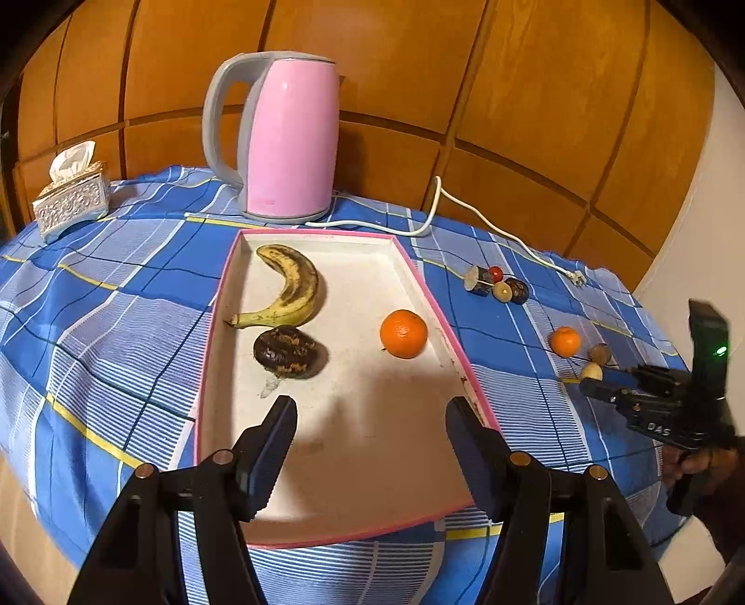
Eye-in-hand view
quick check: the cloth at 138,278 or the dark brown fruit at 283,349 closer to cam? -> the dark brown fruit
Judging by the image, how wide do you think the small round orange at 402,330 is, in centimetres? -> roughly 3.8 cm
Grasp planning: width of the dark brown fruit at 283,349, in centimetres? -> roughly 4.4 cm
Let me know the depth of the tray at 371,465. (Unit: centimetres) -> roughly 17.0 cm
